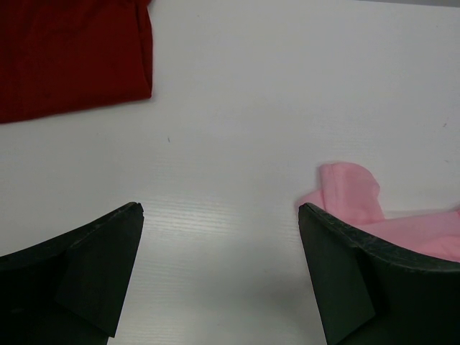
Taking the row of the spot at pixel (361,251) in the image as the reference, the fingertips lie above it.
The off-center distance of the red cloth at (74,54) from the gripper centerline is 7.8 inches left.
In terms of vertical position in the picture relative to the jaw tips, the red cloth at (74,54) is further up.
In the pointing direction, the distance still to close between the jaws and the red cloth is 10.6 inches.
